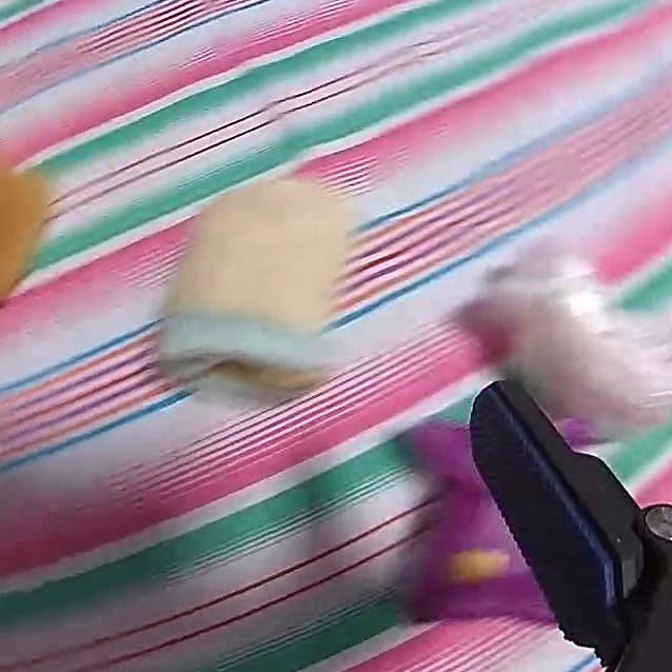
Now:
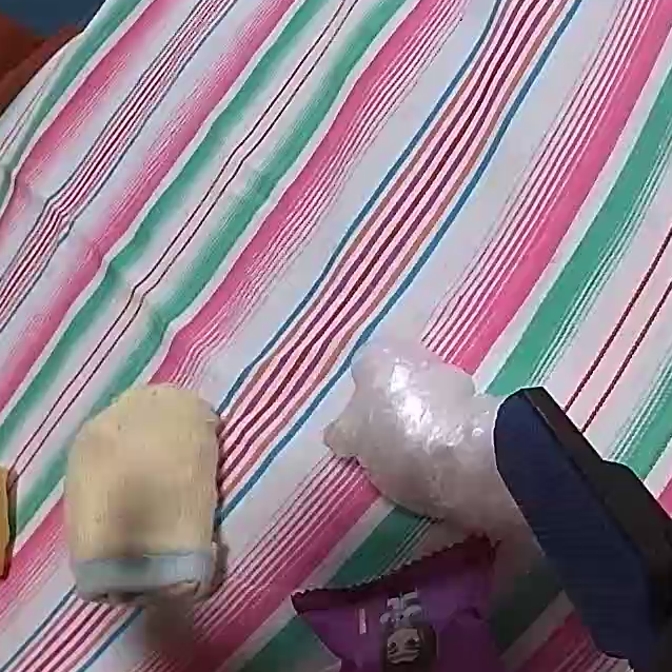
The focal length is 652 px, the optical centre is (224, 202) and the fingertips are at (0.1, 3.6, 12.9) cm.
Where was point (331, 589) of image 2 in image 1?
[453, 422]
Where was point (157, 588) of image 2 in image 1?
[259, 366]
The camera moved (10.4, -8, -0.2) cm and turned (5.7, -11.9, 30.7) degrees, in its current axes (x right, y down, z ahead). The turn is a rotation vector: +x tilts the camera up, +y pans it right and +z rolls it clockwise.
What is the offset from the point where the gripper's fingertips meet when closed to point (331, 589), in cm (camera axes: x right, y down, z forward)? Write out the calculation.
In image 1: (453, 422)
Lens distortion: large, but it has little effect on this depth
Corrected for the turn = (453, 422) rotated by (-5.7, 11.9, -30.7) degrees = (740, 313)
Disparity in x = 740 - 331 = 409 px
Pixels from centre = 740 - 224 = 516 px
Depth = (focal length × move right - pixels from centre × move ahead) / disparity = (652 × 10.4 - 516 × (-0.2)) / 409 = (6780.8 - (-103.2)) / 409 = 6884 / 409 = 16.8 cm
Right of the camera ≈ 3.2 cm
Down from the camera ≈ 11.6 cm
Offset = (right, down, depth) - fingertips = (3.2, 11.6, 16.8) - (0.1, 3.6, 12.9) = (3.1, 8.0, 3.9) cm
Between the fingers? no
